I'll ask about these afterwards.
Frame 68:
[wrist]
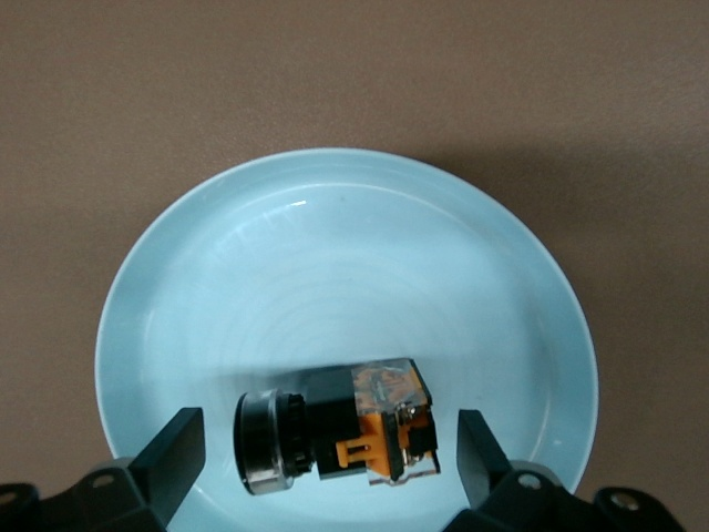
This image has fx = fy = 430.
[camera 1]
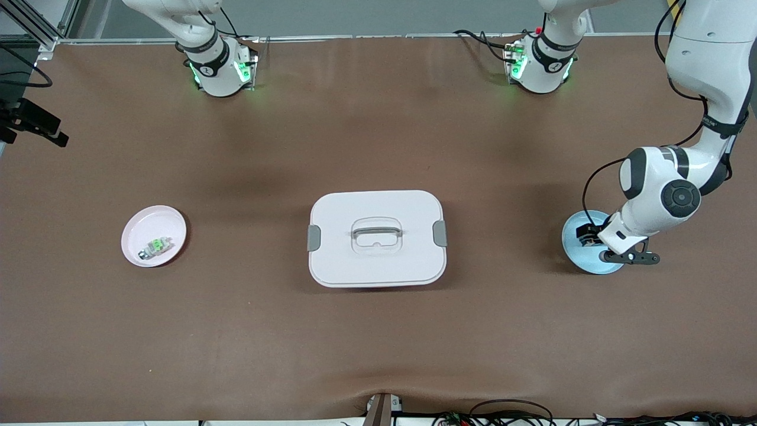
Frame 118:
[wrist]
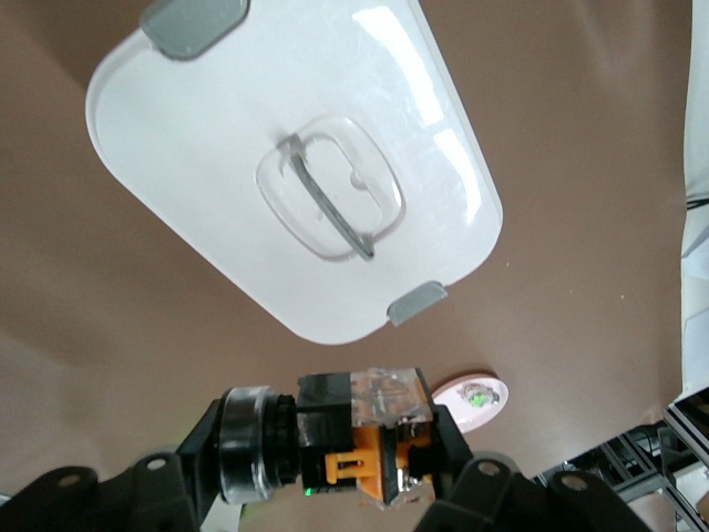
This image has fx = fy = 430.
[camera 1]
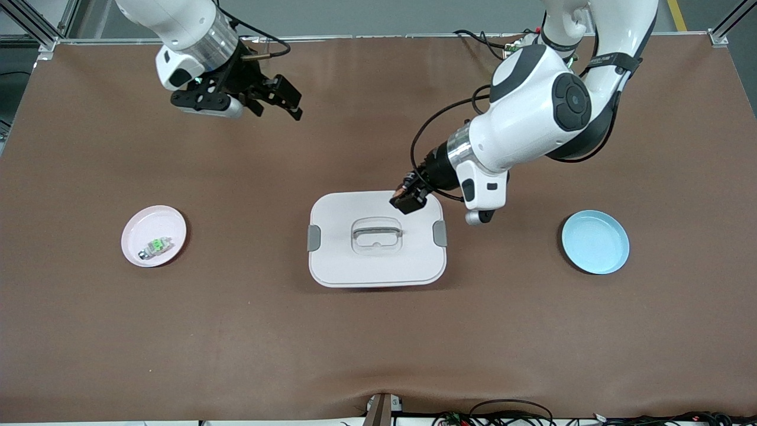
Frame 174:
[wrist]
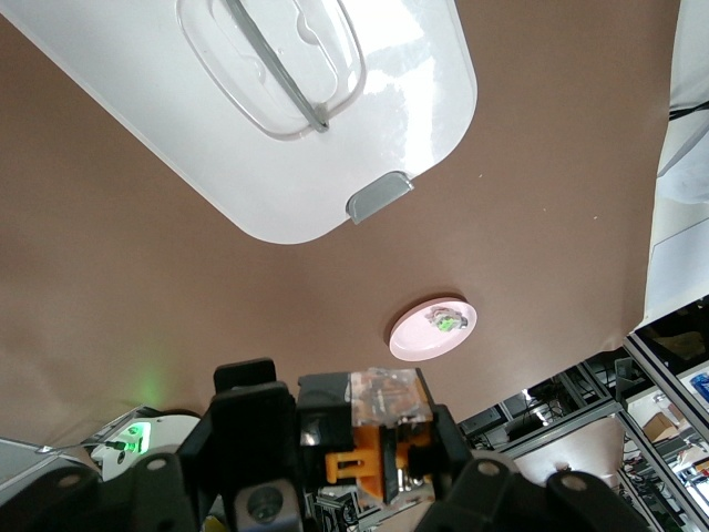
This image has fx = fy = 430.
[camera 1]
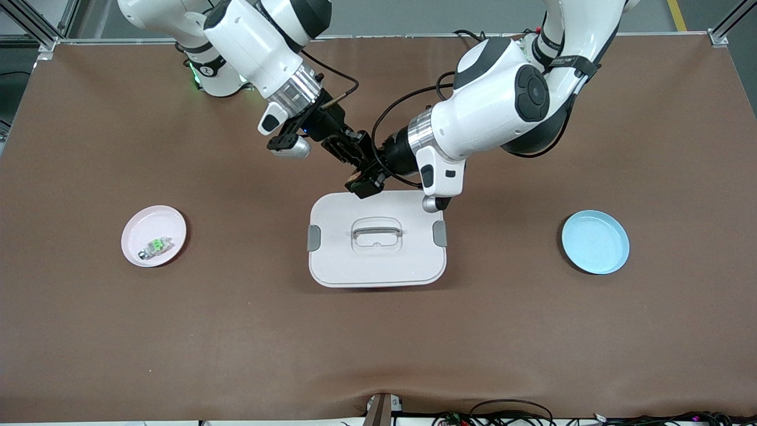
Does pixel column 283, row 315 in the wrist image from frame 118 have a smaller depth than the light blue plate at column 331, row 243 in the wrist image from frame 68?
nope

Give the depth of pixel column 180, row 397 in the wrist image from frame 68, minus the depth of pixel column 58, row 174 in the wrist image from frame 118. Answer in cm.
-25.1 cm

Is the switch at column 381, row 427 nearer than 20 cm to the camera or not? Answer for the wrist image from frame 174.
yep

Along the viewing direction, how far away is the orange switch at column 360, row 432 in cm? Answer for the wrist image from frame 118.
roughly 12.3 cm

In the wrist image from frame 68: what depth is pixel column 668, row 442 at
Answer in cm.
roughly 16.9 cm

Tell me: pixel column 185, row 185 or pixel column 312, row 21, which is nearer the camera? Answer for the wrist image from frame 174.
pixel column 312, row 21

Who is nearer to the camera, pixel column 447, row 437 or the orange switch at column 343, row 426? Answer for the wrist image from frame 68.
the orange switch at column 343, row 426

